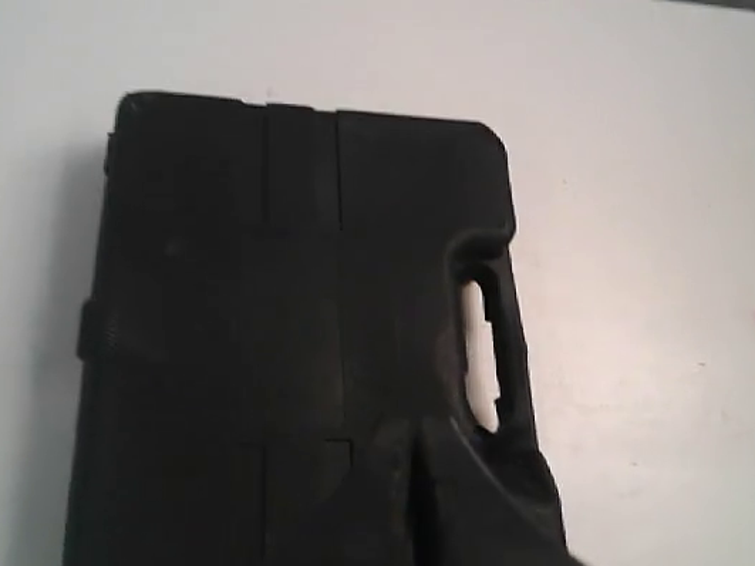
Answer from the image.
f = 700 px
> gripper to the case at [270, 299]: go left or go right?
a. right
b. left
b. left
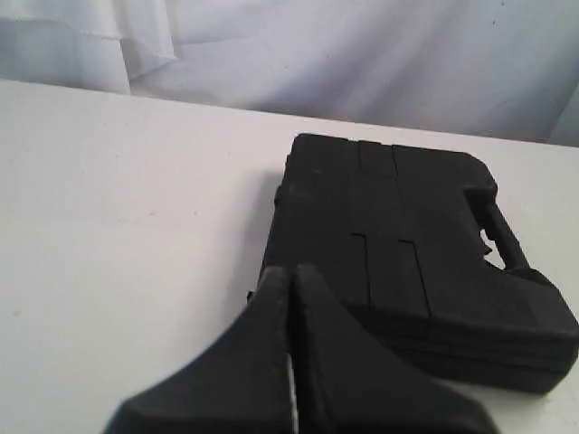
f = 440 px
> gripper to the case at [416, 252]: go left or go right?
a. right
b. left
a. right
